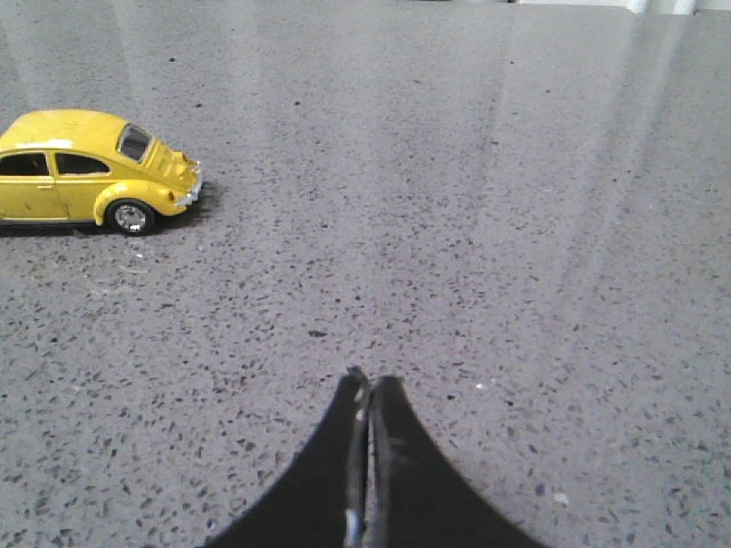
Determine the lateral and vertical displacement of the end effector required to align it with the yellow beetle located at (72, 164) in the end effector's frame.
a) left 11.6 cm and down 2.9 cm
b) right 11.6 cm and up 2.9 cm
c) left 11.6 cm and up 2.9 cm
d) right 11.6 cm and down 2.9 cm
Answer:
c
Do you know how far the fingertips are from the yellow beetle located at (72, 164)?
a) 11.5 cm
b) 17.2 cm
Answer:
b
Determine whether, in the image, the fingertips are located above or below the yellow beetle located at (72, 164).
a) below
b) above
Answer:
a
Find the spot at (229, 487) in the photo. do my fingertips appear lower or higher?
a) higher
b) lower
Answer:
a
